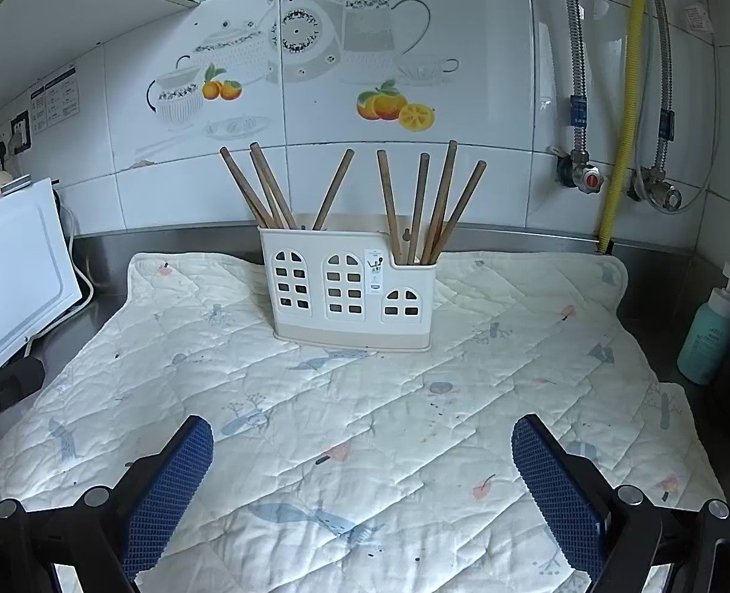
What's the depth of point column 223, row 176 in this frame?
1. 104.4 cm 2. 50.2 cm

2. 50.2 cm

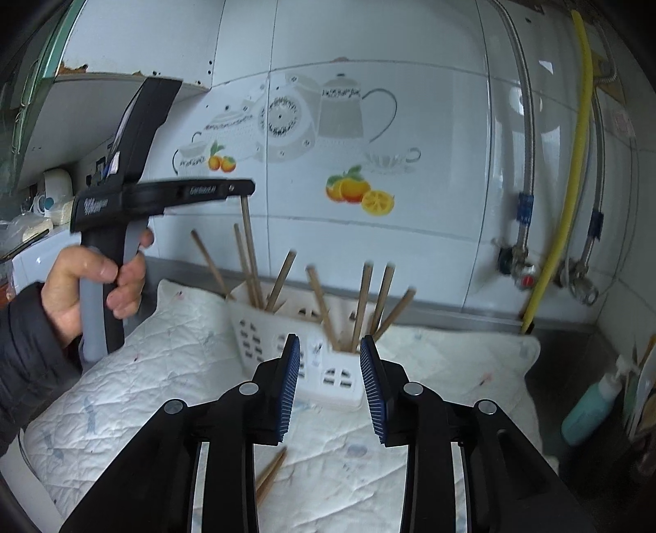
What's the depth of point column 197, row 129 in this frame?
1. 36.2 cm 2. 21.6 cm

1. 36.2 cm

